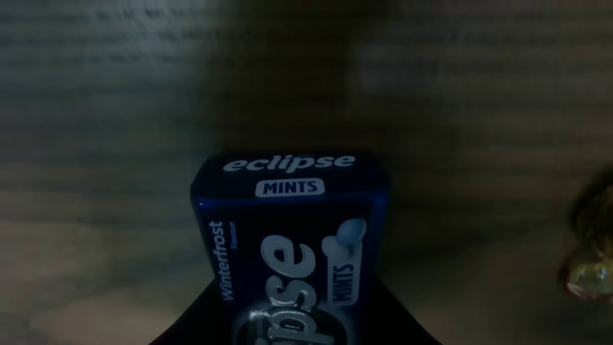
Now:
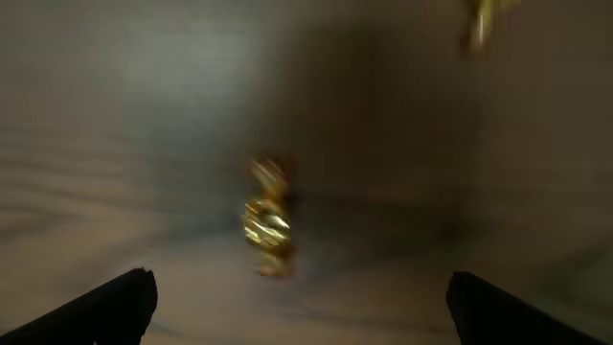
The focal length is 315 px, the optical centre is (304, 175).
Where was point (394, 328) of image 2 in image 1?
out of view
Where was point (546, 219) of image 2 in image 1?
out of view
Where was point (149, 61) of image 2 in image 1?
out of view
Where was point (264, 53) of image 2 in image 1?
out of view
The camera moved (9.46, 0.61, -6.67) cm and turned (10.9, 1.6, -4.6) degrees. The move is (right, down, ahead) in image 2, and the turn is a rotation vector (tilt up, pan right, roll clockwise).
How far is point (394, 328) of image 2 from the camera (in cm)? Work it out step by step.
Match in image 1: out of view, so can't triangulate
Depth ≈ 16.4 cm
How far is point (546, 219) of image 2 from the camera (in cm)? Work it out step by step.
Match in image 1: out of view, so can't triangulate
Depth ≈ 14.9 cm
